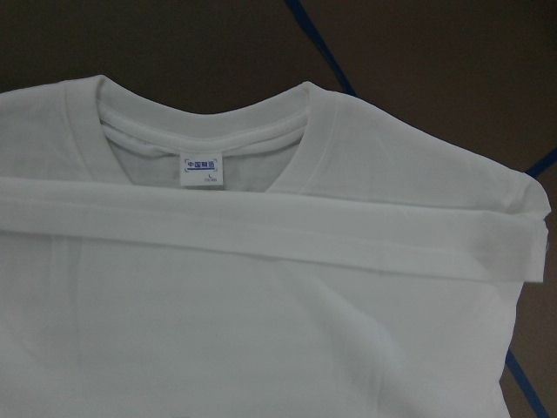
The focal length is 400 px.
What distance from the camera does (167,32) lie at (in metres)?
0.28

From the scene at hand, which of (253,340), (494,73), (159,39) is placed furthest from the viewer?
(494,73)

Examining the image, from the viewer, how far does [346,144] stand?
1.013ft

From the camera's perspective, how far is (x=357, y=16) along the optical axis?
30.6cm

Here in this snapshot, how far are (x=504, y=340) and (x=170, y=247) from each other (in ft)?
0.95

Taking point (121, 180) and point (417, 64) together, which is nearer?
point (121, 180)

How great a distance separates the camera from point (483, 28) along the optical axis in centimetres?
32.5

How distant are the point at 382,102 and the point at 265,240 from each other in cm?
14.1

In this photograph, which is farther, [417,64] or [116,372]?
[417,64]

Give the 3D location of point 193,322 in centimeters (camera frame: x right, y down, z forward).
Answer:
(-6.4, 8.6, 30.0)

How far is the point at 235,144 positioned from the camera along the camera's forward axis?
0.29 m

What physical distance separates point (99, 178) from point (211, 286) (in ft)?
0.36

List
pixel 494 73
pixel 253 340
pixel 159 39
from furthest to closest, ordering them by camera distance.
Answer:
pixel 494 73 → pixel 253 340 → pixel 159 39

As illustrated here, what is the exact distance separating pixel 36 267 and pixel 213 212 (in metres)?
0.13

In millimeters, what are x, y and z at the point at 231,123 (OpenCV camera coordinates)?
(-36, -62, 295)

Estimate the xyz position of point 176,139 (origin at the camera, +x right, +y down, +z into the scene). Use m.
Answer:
(-0.074, -0.049, 0.289)

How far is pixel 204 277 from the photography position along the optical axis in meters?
0.30

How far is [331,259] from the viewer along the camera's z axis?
0.31 meters

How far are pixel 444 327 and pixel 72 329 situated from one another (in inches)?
11.34

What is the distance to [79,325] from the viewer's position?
0.29 metres

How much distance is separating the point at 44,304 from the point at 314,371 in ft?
0.67

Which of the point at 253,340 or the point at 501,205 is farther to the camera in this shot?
the point at 501,205

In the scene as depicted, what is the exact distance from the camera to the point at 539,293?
353mm
